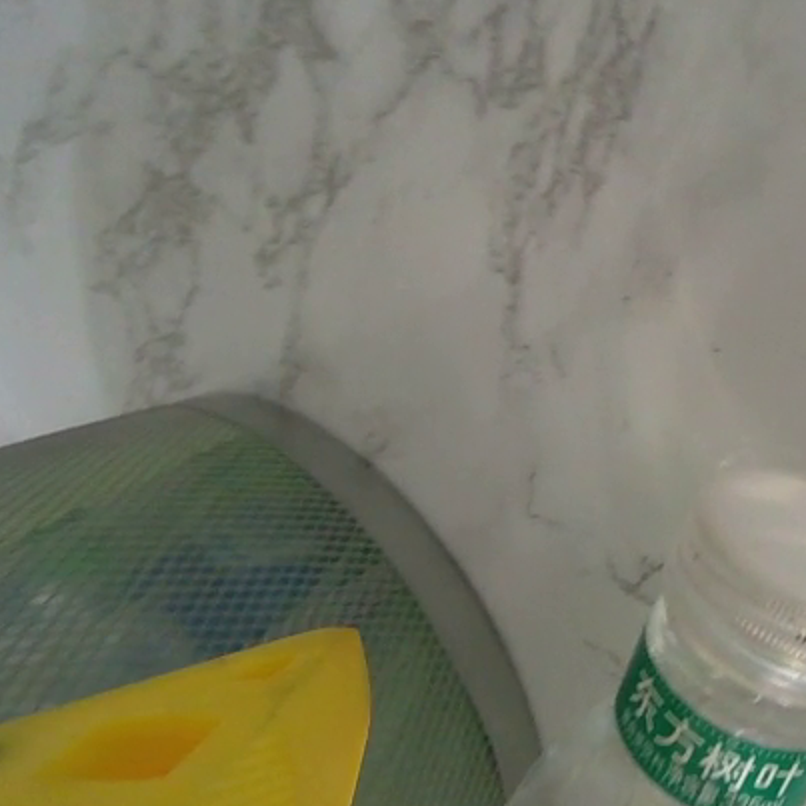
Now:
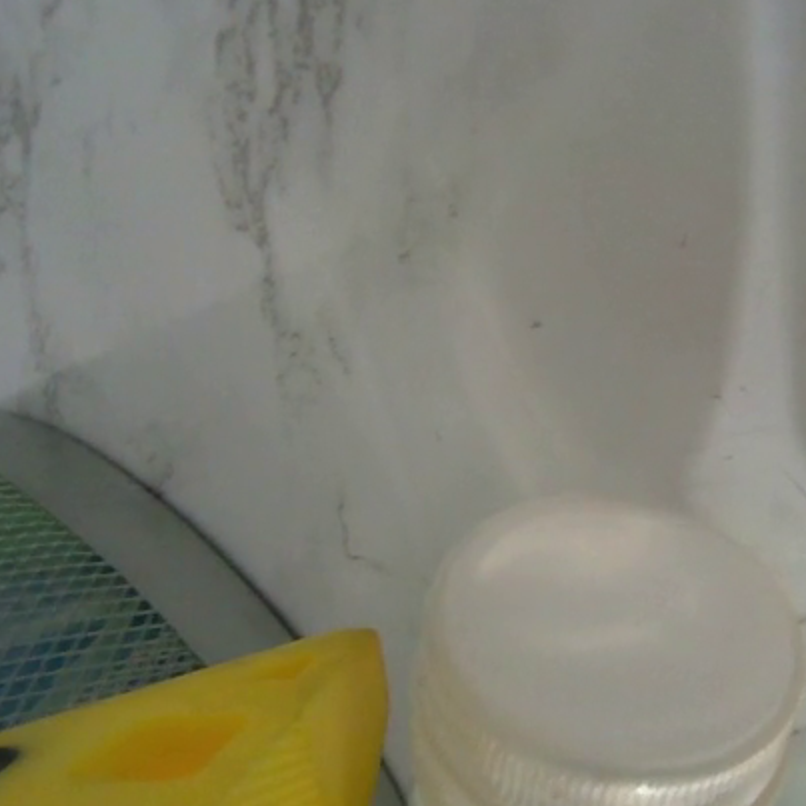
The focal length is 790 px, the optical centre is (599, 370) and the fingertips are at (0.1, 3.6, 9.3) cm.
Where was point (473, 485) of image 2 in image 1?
[648, 463]
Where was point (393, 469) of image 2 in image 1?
[583, 449]
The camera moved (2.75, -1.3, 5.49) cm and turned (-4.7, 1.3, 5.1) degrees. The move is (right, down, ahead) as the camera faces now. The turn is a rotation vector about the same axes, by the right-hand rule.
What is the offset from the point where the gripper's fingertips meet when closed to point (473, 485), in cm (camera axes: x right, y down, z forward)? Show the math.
Match in image 1: (648, 463)
Lens distortion: small
Corrected for the turn = (648, 463) rotated by (4.7, -1.3, -5.1) degrees = (635, 394)
Shift in x = 635 − 473 = 162 px
Pixels from centre = 635 − 599 = 36 px
Depth = (focal length × move right − pixels from centre × move ahead) ÷ shift = (790 × 2.75 − 36 × 5.49) ÷ 162 = (2172.5 − 197.64) ÷ 162 = 1974.86 ÷ 162 = 12.2 cm
Right of the camera = (x − centre x) × depth ÷ focal length = (473 − 599) × 12.2 ÷ 790 = -1.9 cm
Down from the camera = (y − centre y) × depth ÷ focal length = (485 − 370) × 12.2 ÷ 790 = 1.8 cm
Offset = (right, down, depth) − fingertips = (-1.9, 1.8, 12.2) − (0.1, 3.6, 9.3) = (-2.0, -1.8, 2.9) cm
Would the fingertips close on that exact spot? no
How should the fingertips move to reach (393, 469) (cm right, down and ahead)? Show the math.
Match in image 1: (583, 449)
Lens distortion: small
Corrected for the turn = (583, 449) rotated by (4.7, -1.3, -5.1) degrees = (569, 386)
Shift in x = 569 − 393 = 176 px
Pixels from centre = 569 − 599 = -30 px
Depth = (focal length × move right − pixels from centre × move ahead) ÷ shift = (790 × 2.75 − (-30) × 5.49) ÷ 176 = (2172.5 − (-164.7)) ÷ 176 = 2337.2 ÷ 176 = 13.3 cm
Right of the camera = (x − centre x) × depth ÷ focal length = (393 − 599) × 13.3 ÷ 790 = -3.5 cm
Down from the camera = (y − centre y) × depth ÷ focal length = (469 − 370) × 13.3 ÷ 790 = 1.7 cm
Offset = (right, down, depth) − fingertips = (-3.5, 1.7, 13.3) − (0.1, 3.6, 9.3) = (-3.6, -1.9, 4.0) cm
Would the fingertips close on that exact spot? no
